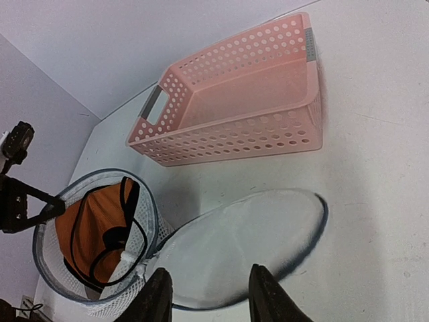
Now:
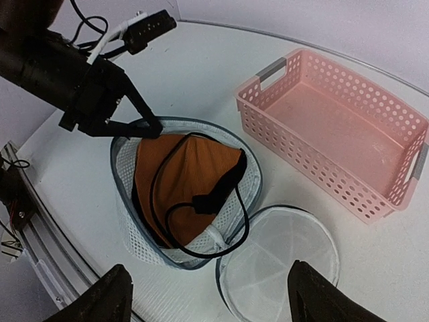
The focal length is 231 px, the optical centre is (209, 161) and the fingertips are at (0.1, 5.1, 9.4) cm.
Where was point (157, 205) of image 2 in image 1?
[84, 263]
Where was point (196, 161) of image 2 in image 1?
[102, 211]
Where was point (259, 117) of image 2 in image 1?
[158, 143]
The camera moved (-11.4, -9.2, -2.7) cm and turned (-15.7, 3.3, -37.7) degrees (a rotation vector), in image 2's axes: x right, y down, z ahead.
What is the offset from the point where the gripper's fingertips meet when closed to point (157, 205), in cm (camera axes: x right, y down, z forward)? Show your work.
Match in image 1: (84, 263)
Lens distortion: too large to triangulate
Depth: about 23.4 cm
Right of the camera: about -5.4 cm
Down from the camera: about 4.6 cm
Offset = (right, down, depth) - fingertips = (-5.4, 4.6, 23.4) - (0.1, 5.1, 9.4) = (-5.5, -0.5, 14.0) cm
Between the fingers? no
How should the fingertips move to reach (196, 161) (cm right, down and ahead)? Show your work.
Match in image 1: (102, 211)
Lens distortion: too large to triangulate
Depth: about 25.8 cm
Right of the camera = (x - centre x) * depth / focal length = (196 - 209) * 25.8 / 231 = -1.5 cm
Down from the camera = (y - centre y) * depth / focal length = (161 - 161) * 25.8 / 231 = 0.0 cm
Offset = (right, down, depth) - fingertips = (-1.5, 0.0, 25.8) - (0.1, 5.1, 9.4) = (-1.6, -5.1, 16.4) cm
Between the fingers? no
